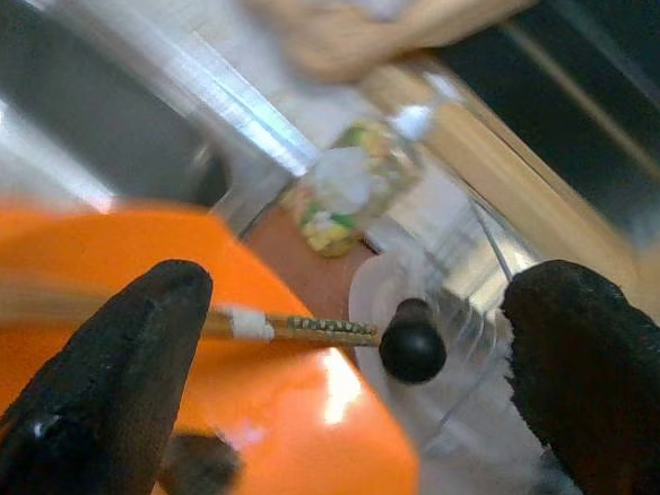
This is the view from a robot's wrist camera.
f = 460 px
Say the depth of the spot at pixel [254, 103]. A rough figure will do.
~49 cm
Figure out the depth difference between the spot at pixel [175, 163] and the closer spot at pixel [315, 352]
A rough figure will do.
~21 cm
What is the direct line distance between the spot at pixel [184, 287] and the spot at pixel [389, 196]? A rough figure will do.
~31 cm
the spot at pixel [184, 287] further from lens than the spot at pixel [389, 196]
Yes or no?
No
Which one is less deep in the scene, the spot at pixel [338, 200] or the spot at pixel [617, 55]?
The spot at pixel [338, 200]
Straight-line distance, the spot at pixel [175, 163] to the spot at pixel [338, 200]? A rough figure will do.
~17 cm
What distance separates the spot at pixel [617, 55] from the spot at pixel [315, 352]? A rough figure will do.
~50 cm
